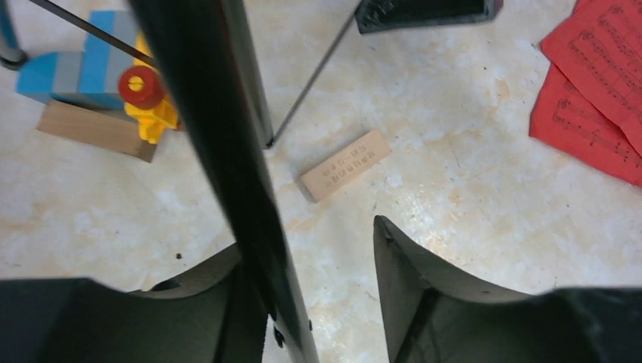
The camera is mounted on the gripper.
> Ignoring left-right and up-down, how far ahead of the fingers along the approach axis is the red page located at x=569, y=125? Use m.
0.151
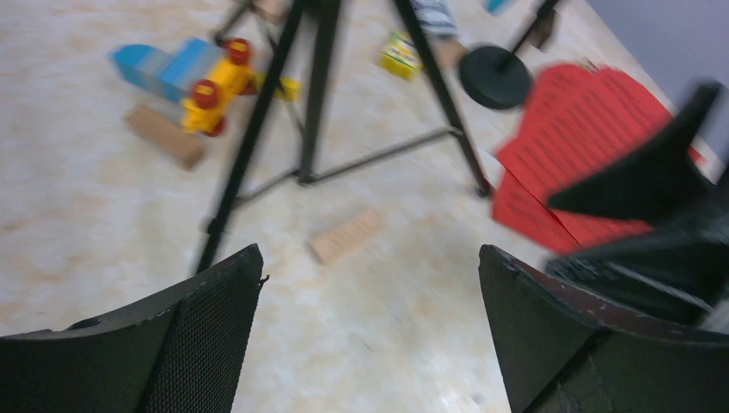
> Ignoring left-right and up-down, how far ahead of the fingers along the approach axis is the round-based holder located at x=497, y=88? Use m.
0.360
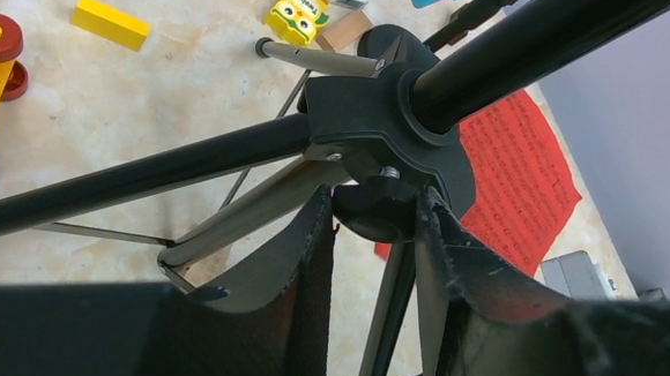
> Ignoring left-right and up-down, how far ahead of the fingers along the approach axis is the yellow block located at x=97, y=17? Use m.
0.214
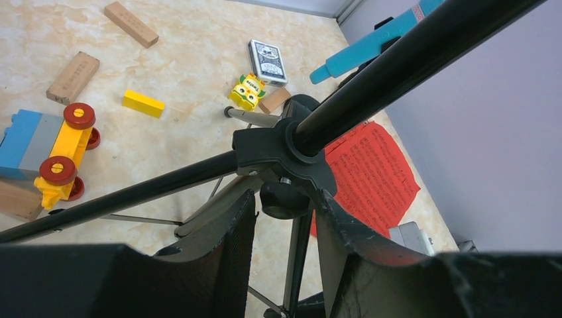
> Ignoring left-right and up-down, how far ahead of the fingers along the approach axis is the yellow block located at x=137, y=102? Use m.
0.219
